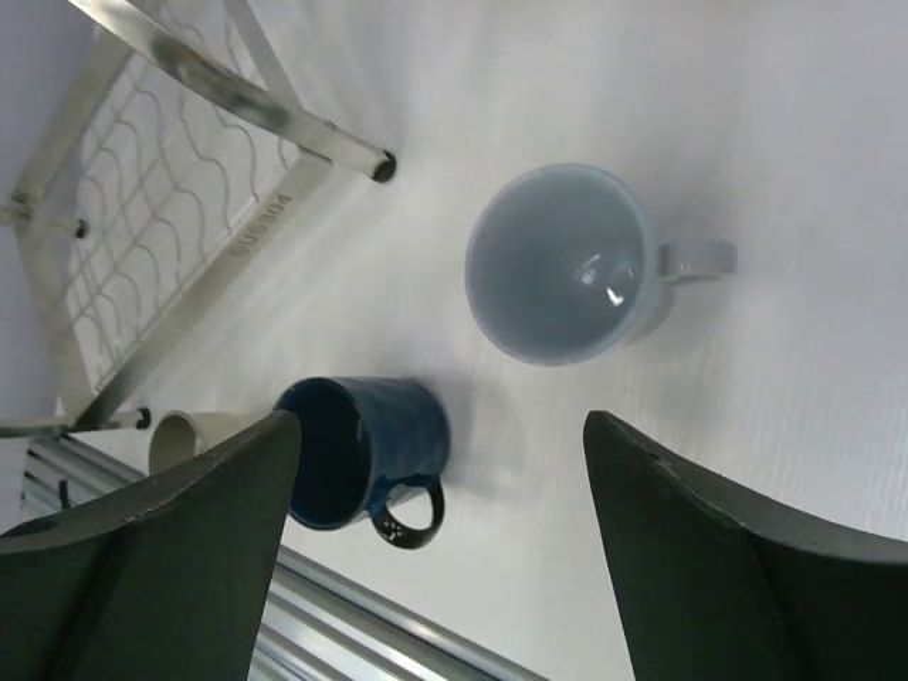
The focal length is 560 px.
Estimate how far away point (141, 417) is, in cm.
56.7
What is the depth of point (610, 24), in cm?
32.2
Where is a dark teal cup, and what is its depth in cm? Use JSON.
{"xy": [376, 433], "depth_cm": 30.3}
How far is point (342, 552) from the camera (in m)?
0.42
